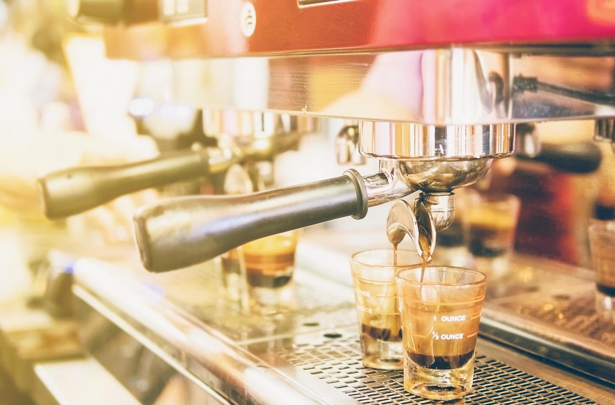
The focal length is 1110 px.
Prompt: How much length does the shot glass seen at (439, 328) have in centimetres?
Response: 6.5cm

